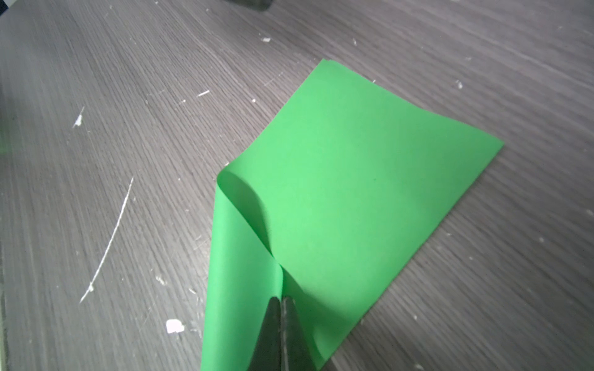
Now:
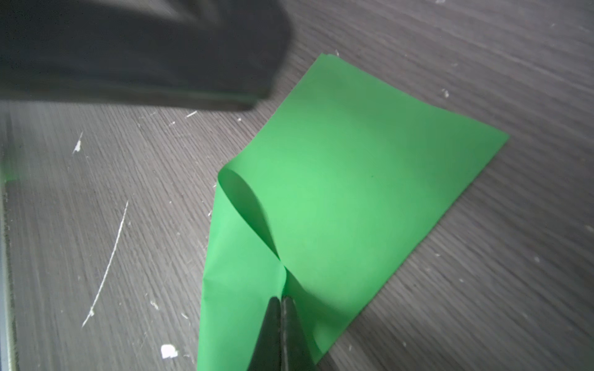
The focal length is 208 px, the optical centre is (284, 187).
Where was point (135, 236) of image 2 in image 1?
[140, 212]
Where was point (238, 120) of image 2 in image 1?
[253, 101]
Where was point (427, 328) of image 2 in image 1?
[436, 302]
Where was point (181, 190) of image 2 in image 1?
[191, 168]
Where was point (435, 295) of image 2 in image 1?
[445, 271]
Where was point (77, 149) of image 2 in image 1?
[78, 124]
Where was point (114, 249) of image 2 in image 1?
[117, 225]
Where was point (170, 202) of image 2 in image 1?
[179, 179]
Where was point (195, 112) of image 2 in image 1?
[207, 92]
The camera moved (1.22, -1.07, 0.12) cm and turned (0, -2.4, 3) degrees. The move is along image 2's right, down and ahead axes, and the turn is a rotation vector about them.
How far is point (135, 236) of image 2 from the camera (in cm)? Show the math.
Match in image 1: (140, 212)
Lens distortion: small
Without the rotation = (140, 212) rotated by (0, 2.4, -3) degrees = (154, 218)
Shift in x = 154 - 135 = 19 px
Pixels from centre = 154 - 284 = -130 px
Depth = (focal length * move right - pixels from centre * move ahead) / shift = (208 * 1.22 - (-130) * 0.12) / 19 = (253.76 - (-15.6)) / 19 = 269.36 / 19 = 14.2 cm
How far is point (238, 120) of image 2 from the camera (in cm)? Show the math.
Match in image 1: (253, 101)
Lens distortion: small
Without the rotation = (253, 101) rotated by (0, 2.4, -3) degrees = (257, 103)
Shift in x = 257 - 238 = 19 px
Pixels from centre = 257 - 284 = -27 px
Depth = (focal length * move right - pixels from centre * move ahead) / shift = (208 * 1.22 - (-27) * 0.12) / 19 = (253.76 - (-3.24)) / 19 = 257 / 19 = 13.5 cm
